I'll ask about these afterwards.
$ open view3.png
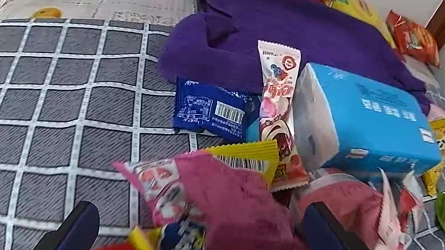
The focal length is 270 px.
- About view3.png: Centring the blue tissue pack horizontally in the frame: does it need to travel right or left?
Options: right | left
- left
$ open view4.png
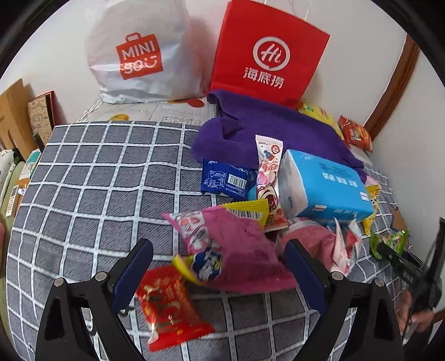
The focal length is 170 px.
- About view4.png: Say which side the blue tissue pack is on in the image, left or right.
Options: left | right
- right
